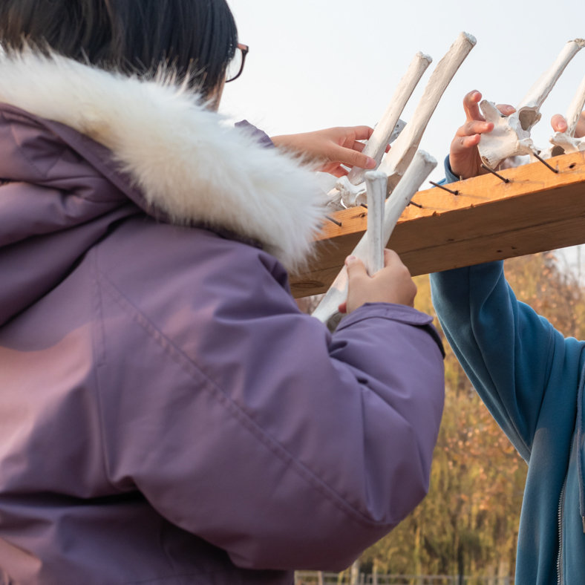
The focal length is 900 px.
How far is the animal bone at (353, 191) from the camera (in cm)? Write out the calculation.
Edges: (399, 119), (340, 209)
Real size ~ 22.0 cm
Apparent size = sqrt((399 - 340)**2 + (209 - 119)**2) = 108 px
Distance from the camera = focal length * real size / apparent size = 900 * 22.0 / 108 = 183.3 cm
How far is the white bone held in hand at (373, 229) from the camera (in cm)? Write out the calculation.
Edges: (376, 170), (372, 274)
Real size ~ 16.0 cm
Apparent size = sqrt((376 - 372)**2 + (274 - 170)**2) = 104 px
Distance from the camera = focal length * real size / apparent size = 900 * 16.0 / 104 = 138.5 cm
